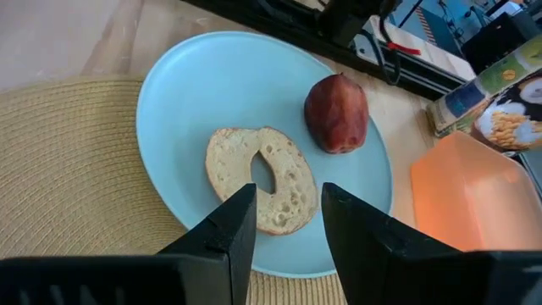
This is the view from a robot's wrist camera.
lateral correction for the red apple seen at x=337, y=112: 2.2 in to the right.
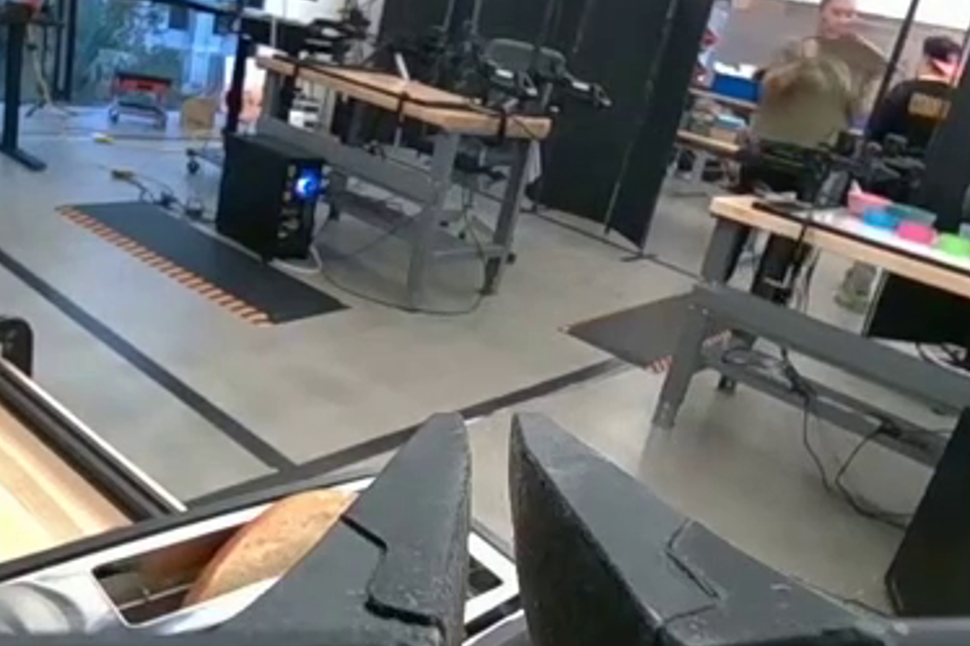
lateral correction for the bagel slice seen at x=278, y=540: 2.5 in to the left.
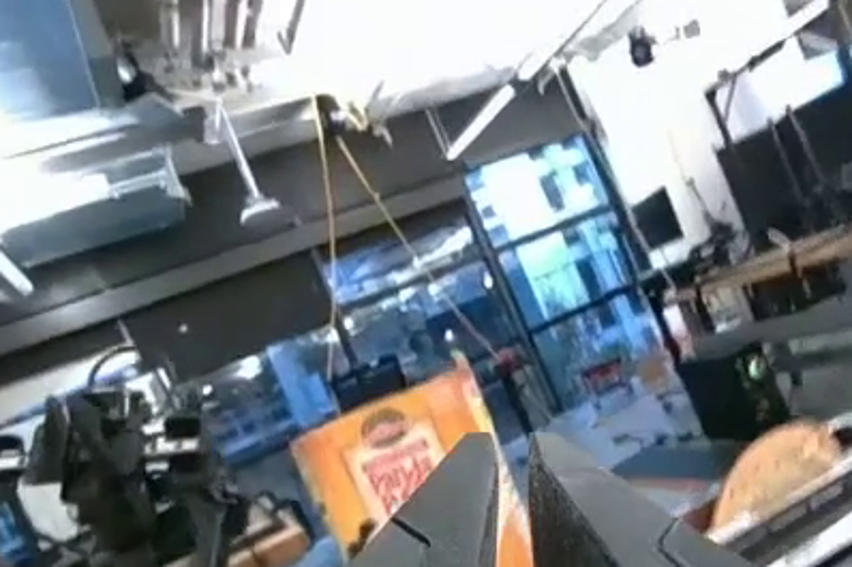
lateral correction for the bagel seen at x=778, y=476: 5.1 in to the right.
